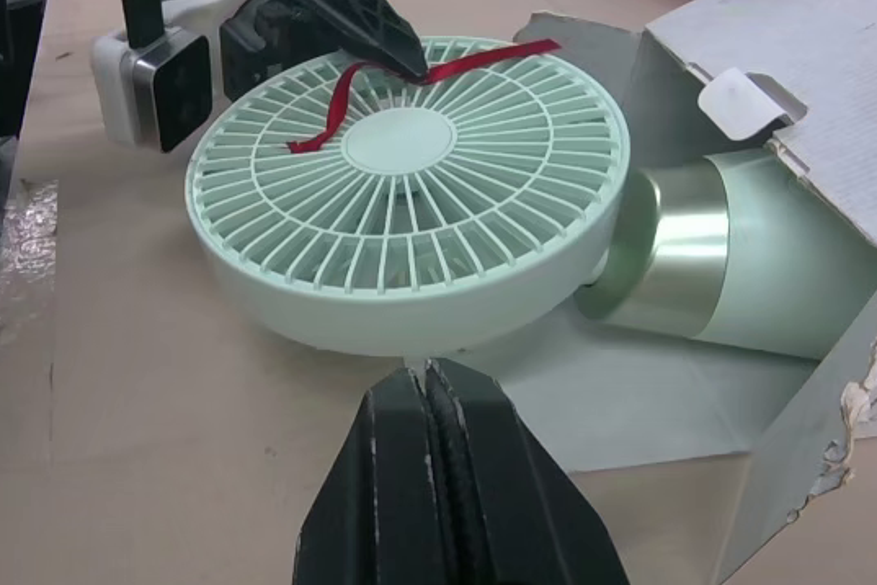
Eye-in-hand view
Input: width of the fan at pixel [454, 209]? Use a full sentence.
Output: The breadth of the fan at pixel [454, 209] is about 5.1 inches.
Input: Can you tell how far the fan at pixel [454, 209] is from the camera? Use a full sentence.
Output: From the viewpoint of this photo, the fan at pixel [454, 209] is 7.3 inches away.
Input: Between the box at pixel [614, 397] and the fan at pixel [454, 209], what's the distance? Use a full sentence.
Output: A straight line from the box at pixel [614, 397] to the fan at pixel [454, 209] would be 3.7 inches long.
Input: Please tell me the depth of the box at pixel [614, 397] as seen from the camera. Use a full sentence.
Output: Along the camera's viewing axis, the box at pixel [614, 397] is 8.8 inches out.
